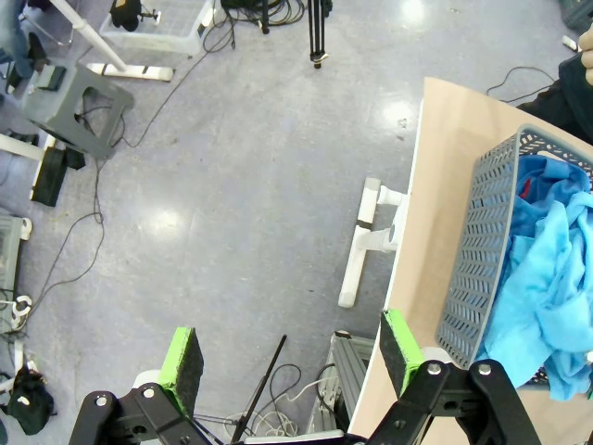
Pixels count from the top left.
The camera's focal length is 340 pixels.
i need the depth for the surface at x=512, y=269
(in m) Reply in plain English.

The distance between the lens and the surface at x=512, y=269 is 0.37 m.

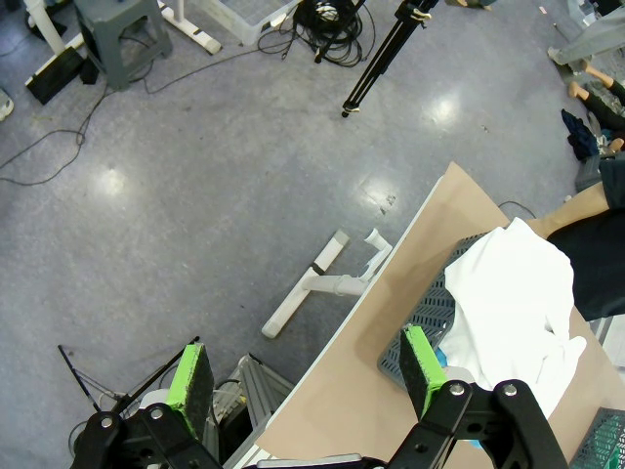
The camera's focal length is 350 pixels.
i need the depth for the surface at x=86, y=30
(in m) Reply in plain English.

The distance between the lens and the surface at x=86, y=30 is 1.03 m.

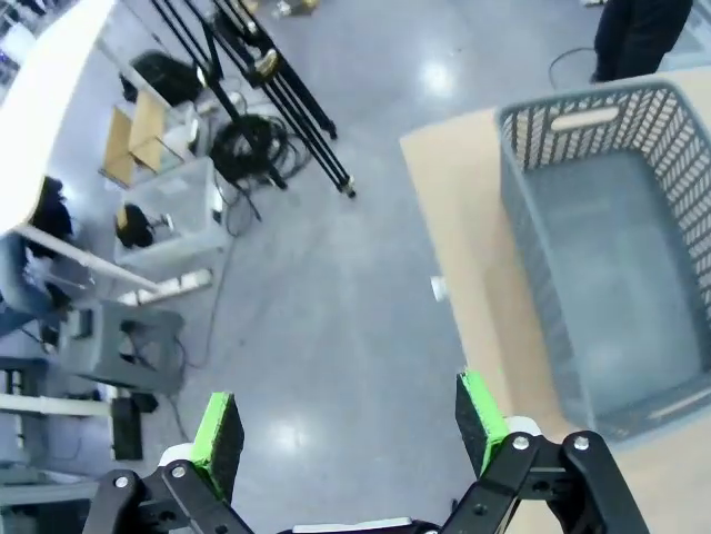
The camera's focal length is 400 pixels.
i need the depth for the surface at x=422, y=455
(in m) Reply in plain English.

The distance between the lens and the surface at x=422, y=455 is 1.16 m.

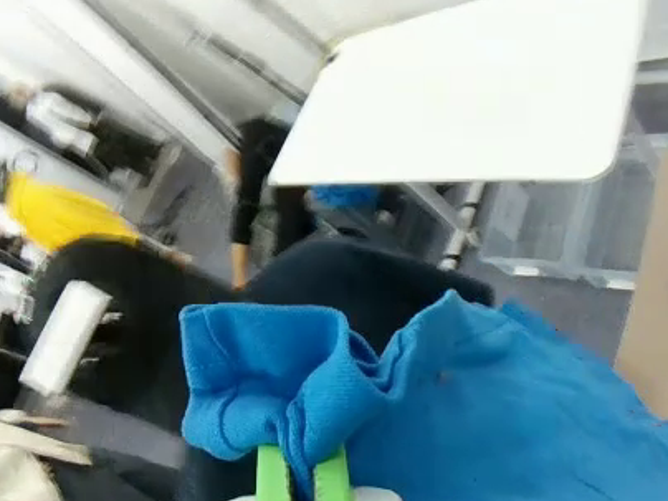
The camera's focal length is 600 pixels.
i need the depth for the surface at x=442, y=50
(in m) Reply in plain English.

The distance between the lens and the surface at x=442, y=50 is 1.57 m.

